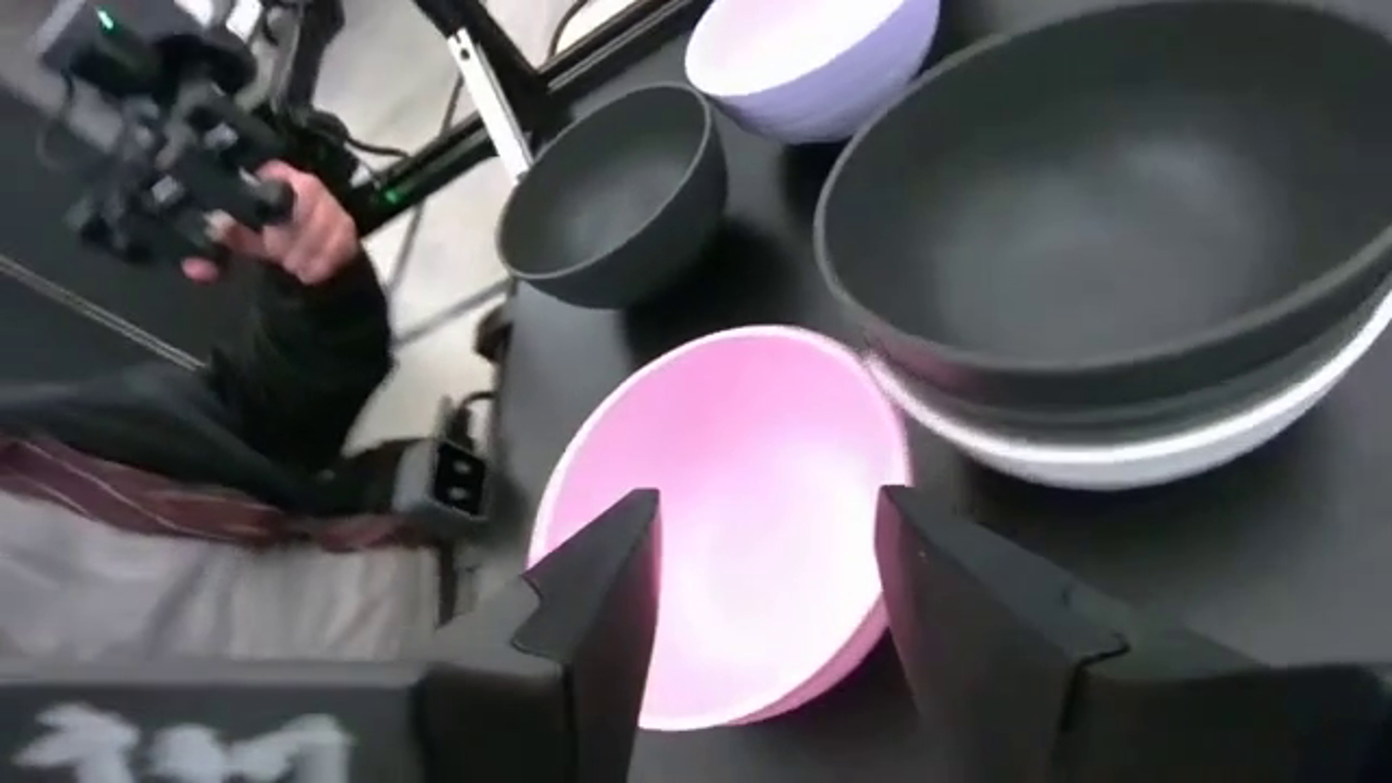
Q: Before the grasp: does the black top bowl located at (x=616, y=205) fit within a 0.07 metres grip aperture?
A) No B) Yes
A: A
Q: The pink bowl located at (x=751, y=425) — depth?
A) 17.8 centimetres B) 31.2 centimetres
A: B
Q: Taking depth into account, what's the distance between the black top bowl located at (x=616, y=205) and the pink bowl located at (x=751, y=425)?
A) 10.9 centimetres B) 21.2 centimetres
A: B
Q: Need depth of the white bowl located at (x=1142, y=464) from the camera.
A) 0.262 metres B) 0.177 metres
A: B
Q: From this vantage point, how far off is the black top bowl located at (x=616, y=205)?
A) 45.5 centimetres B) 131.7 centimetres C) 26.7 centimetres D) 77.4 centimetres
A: A
